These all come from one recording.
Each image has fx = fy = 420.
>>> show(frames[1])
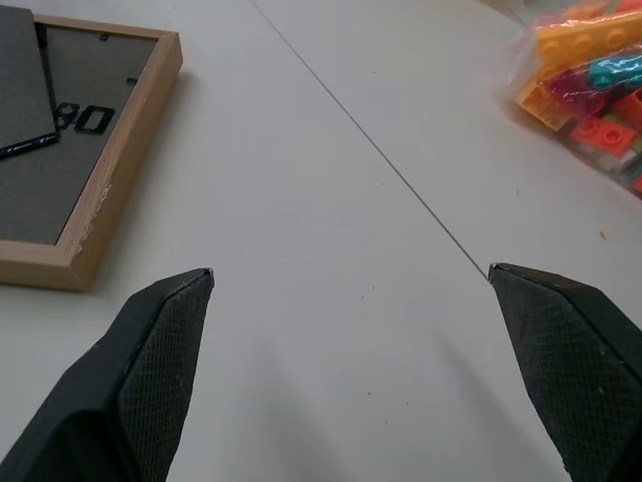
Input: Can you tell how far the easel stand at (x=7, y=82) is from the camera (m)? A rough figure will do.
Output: ~0.20 m
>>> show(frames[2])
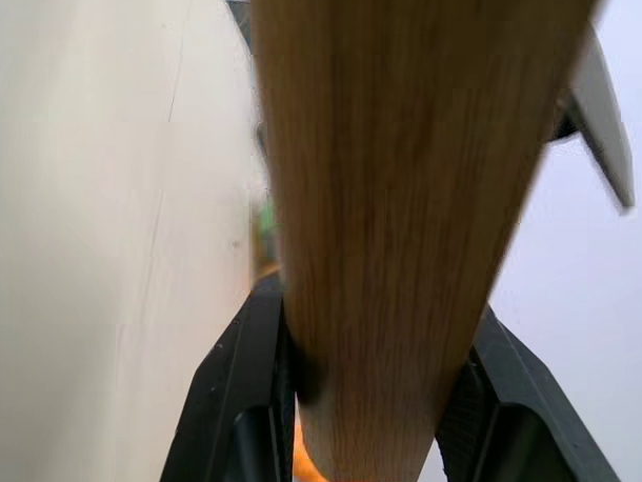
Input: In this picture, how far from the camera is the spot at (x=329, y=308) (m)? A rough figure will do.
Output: ~0.06 m
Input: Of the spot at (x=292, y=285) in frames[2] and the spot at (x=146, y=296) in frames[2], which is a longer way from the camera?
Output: The spot at (x=146, y=296) in frames[2]
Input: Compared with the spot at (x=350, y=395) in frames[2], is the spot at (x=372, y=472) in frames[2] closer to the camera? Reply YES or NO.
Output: NO
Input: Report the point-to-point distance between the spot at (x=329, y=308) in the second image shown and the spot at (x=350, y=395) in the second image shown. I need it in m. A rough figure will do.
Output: ~0.02 m
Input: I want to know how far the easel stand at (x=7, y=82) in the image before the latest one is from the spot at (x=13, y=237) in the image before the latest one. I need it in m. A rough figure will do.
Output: ~0.10 m
